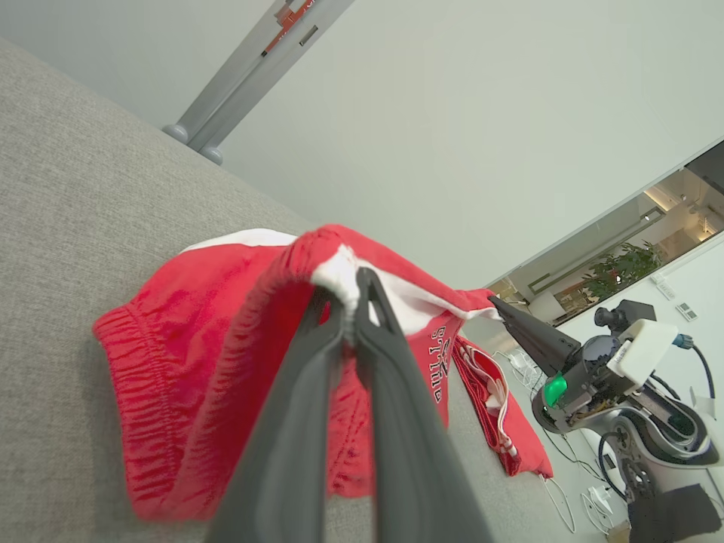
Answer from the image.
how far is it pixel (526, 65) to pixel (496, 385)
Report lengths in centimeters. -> 58 centimeters
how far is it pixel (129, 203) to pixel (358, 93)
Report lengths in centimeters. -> 51 centimeters
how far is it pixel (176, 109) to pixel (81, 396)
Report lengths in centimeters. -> 54 centimeters
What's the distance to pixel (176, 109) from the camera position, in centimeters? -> 55 centimeters
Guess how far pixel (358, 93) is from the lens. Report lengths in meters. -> 0.63 meters
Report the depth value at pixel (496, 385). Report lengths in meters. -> 0.51 meters
